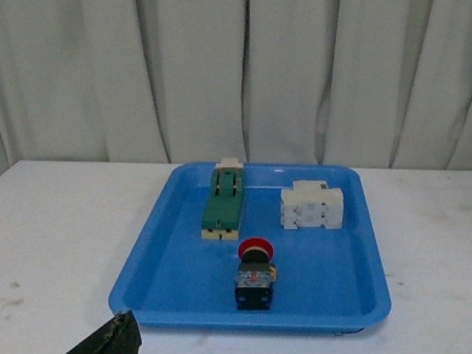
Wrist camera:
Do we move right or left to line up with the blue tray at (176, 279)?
left

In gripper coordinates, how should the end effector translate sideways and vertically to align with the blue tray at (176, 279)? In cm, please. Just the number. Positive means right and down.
(-12.3, 25.3)

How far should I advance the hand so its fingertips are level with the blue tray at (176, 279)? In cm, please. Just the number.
34.5

